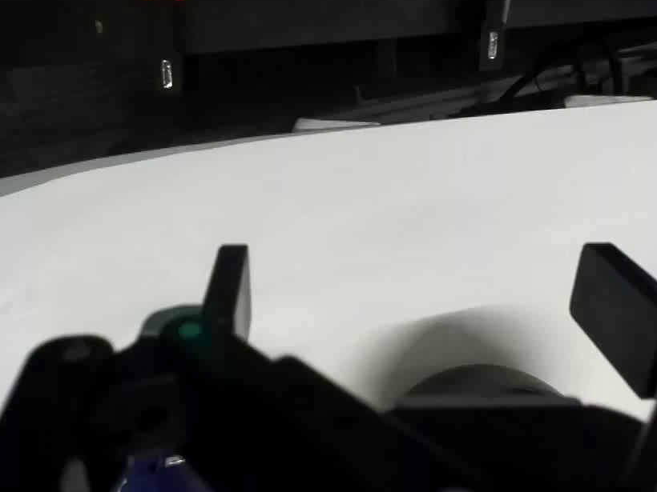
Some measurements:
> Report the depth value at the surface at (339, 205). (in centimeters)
approximately 41.8 cm
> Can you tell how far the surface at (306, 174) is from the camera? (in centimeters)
approximately 40.5 cm
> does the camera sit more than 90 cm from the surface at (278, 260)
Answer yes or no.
no
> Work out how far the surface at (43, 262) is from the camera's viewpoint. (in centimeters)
approximately 40.7 cm
